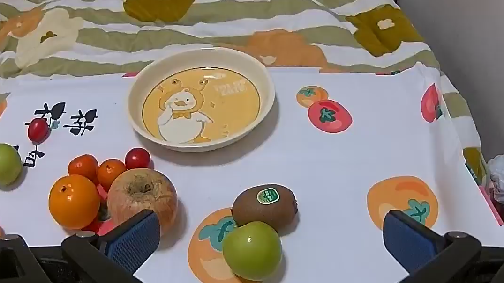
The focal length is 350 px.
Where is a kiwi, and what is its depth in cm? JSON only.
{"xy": [272, 205], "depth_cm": 33.3}
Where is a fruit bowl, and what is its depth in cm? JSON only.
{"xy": [202, 99], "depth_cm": 48.1}
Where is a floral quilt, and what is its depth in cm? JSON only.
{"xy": [309, 6], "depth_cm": 95.6}
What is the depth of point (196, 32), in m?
0.93
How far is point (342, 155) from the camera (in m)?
0.43
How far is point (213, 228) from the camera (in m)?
0.35
